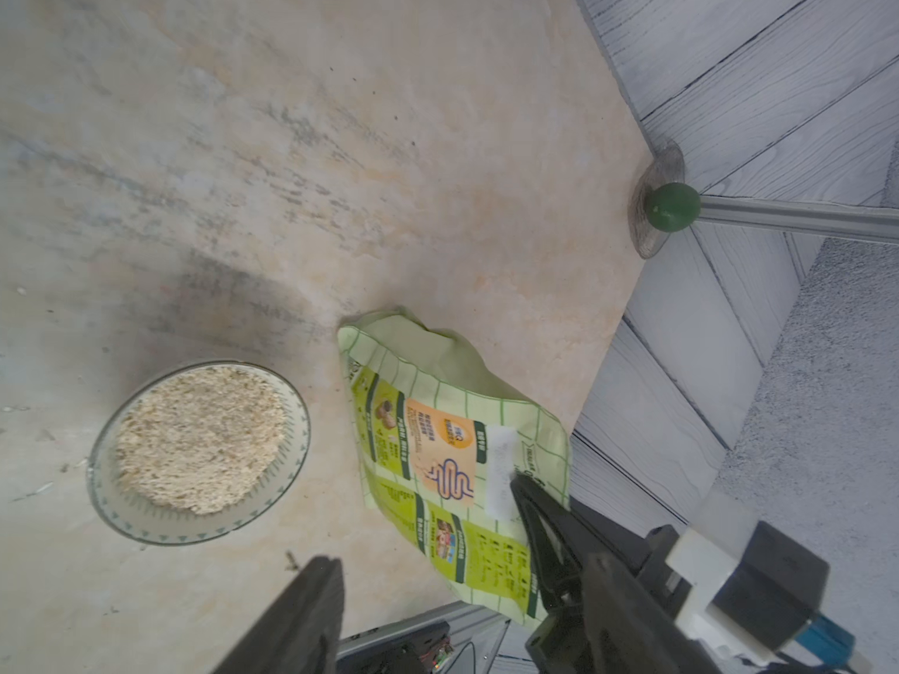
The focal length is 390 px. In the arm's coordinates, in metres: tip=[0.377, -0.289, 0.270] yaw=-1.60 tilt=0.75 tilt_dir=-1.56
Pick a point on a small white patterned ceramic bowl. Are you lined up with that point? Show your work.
Small white patterned ceramic bowl: at (155, 524)
Going straight down, the gripper lands at: (194, 296)
Gap right in the picture ≈ -0.060 m
Gap up in the picture ≈ -0.109 m
Picture right, in the arm's axes = (cos(yaw), sin(yaw)) = (cos(-1.60), sin(-1.60)) = (-0.029, -1.000)
Picture up, in the arm's axes = (-sin(yaw), cos(yaw)) = (1.000, -0.029)
Move = gap right × picture right + gap up × picture up = -0.060 × (-0.029, -1.000) + (-0.109) × (1.000, -0.029) = (-0.107, 0.063) m
Goal = tip + move = (0.377, -0.289) + (-0.107, 0.063) = (0.270, -0.226) m
Distance to move = √((-0.107)² + 0.063²) = 0.124 m
Lined up (within 0.02 m)? 0.124 ≥ 0.02, so no
